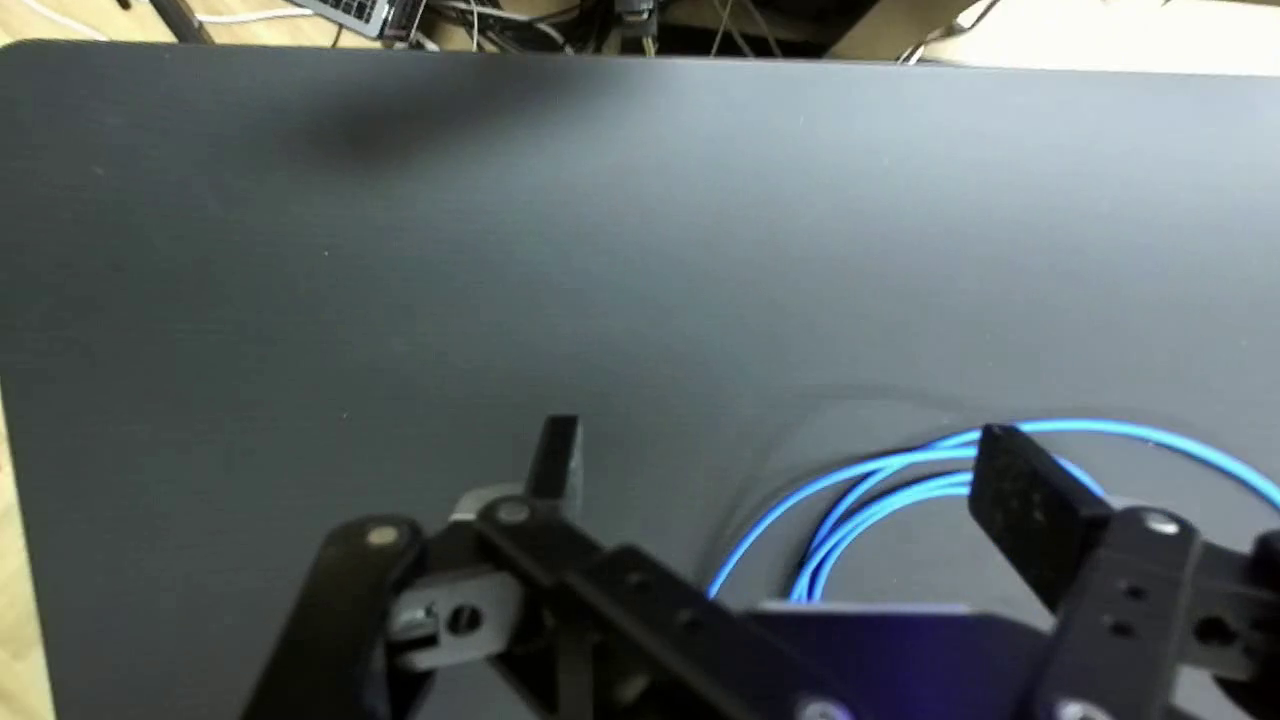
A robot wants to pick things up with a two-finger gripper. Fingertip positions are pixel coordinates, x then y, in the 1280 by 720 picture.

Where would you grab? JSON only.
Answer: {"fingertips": [[808, 451], [831, 489]]}

